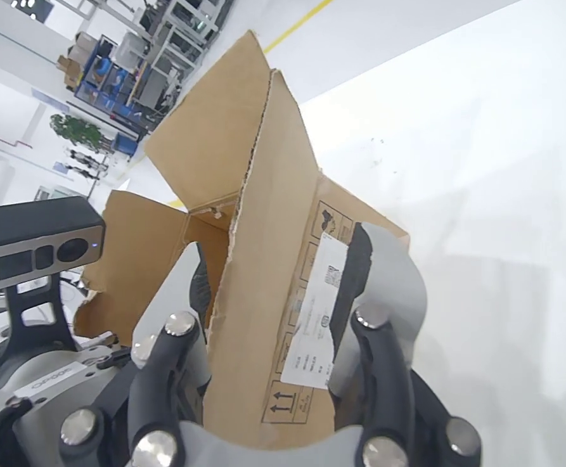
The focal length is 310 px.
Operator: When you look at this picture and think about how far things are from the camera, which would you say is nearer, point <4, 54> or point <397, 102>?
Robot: Of the two, point <4, 54> and point <397, 102>, the one nearest the camera is point <397, 102>.
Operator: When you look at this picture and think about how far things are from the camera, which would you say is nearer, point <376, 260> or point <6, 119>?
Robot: Of the two, point <376, 260> and point <6, 119>, the one nearest the camera is point <376, 260>.
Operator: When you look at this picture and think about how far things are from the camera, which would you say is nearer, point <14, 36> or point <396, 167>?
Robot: Of the two, point <14, 36> and point <396, 167>, the one nearest the camera is point <396, 167>.
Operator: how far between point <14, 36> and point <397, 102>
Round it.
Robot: Between point <14, 36> and point <397, 102>, the distance is 258 inches.
